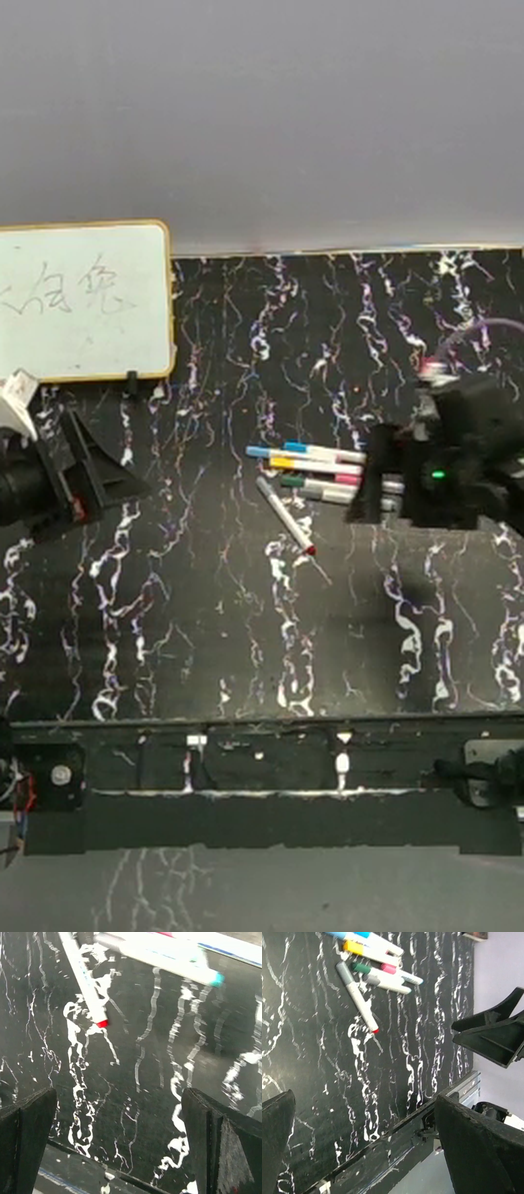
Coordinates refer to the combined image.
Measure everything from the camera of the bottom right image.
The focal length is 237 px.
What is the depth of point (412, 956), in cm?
45.9
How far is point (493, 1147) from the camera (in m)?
0.078
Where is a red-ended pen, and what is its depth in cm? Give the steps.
Pixel: (357, 995)
Edges: (339, 962), (376, 1031)
Apparent size = √((376 - 339)² + (1031 - 962)²) = 78 px
Physical size ≈ 12.3 cm
Distance from the camera = focal length · physical size / apparent size = 237 · 12.3 / 78 = 37.4 cm
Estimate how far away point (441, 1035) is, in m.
0.585
